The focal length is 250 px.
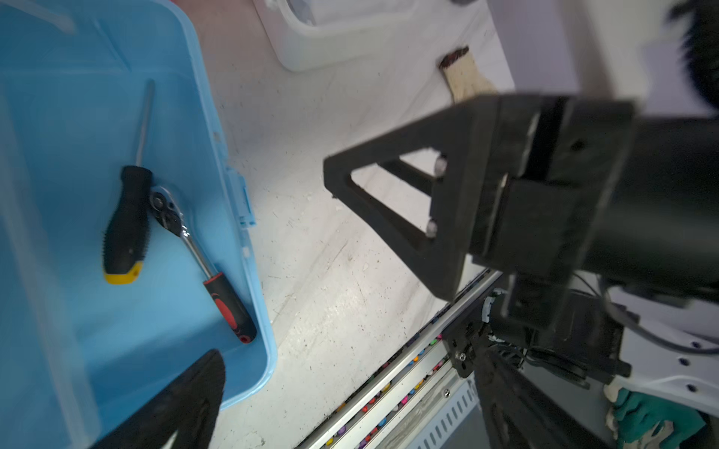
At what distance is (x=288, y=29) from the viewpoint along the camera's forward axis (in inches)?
8.90

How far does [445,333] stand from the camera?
347 millimetres

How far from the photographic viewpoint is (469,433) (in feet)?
1.17

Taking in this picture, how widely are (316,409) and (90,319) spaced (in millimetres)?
218

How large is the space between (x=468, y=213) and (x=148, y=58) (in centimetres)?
27.9

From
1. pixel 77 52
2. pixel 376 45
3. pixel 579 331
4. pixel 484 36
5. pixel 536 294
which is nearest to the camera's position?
pixel 536 294

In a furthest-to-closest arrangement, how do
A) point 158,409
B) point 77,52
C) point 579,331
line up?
point 579,331 > point 77,52 > point 158,409

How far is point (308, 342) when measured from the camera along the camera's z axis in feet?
0.89

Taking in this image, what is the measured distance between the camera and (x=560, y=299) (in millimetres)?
85

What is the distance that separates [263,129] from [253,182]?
2.13 inches

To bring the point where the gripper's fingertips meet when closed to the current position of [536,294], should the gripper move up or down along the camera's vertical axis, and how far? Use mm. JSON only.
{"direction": "up", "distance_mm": 26}

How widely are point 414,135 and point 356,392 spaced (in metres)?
0.30

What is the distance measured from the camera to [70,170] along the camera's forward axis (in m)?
0.20

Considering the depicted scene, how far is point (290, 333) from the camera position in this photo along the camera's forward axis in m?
0.26

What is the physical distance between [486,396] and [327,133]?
0.27 m

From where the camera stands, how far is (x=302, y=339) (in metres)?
0.27

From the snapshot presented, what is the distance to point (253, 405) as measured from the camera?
24.6 cm

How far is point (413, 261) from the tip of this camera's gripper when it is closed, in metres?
0.04

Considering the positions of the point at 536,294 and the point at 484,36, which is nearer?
the point at 536,294

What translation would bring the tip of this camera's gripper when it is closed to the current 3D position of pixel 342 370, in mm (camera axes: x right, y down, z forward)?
(-15, 109, 191)

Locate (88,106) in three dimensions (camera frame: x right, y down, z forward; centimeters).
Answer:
(-21.8, -8.8, 20.5)

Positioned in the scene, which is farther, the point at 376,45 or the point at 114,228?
the point at 376,45

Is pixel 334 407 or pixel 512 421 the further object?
pixel 334 407

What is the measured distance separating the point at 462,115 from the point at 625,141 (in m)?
0.04

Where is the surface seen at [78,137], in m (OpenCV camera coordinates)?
(-0.222, -0.063, 0.201)

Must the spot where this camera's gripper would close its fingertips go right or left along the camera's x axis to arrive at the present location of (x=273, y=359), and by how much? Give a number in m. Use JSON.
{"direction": "left", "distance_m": 0.062}

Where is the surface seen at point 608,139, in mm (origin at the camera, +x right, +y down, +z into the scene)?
(69, -21, 68)
